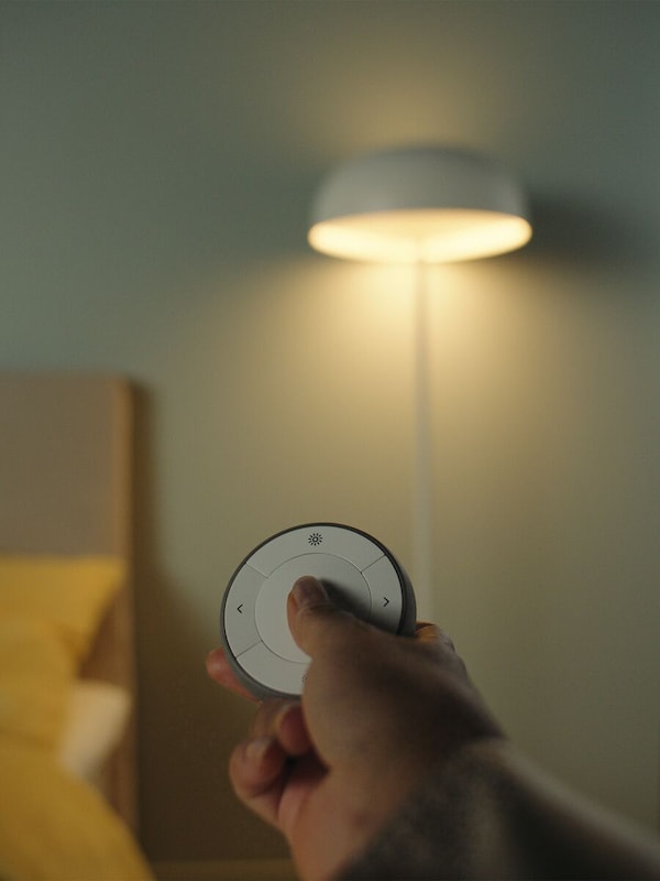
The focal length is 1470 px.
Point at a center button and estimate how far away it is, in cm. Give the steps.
Location: (281, 589)
Edge pixels: (256, 628), (355, 567)
Size in the image = √((355 − 256)² + (628 − 567)²) = 116 px
Physical size ≈ 4.2 cm
Depth = focal length × physical size ÷ size in the image = 1470 × 4.2 ÷ 116 = 53.2 cm
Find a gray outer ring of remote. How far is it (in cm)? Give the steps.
Location: (403, 623)
Edge pixels: (224, 652), (400, 564)
Size in the image = √((400 − 224)² + (652 − 564)²) = 197 px
Physical size ≈ 6.8 cm
Depth = focal length × physical size ÷ size in the image = 1470 × 6.8 ÷ 197 = 50.7 cm
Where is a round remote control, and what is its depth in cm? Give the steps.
Location: (273, 585)
Edge pixels: (224, 649), (389, 552)
Size in the image = √((389 − 224)² + (649 − 552)²) = 191 px
Physical size ≈ 6.9 cm
Depth = focal length × physical size ÷ size in the image = 1470 × 6.9 ÷ 191 = 53.1 cm
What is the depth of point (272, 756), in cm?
50.2
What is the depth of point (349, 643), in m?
0.483
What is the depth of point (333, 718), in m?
0.478
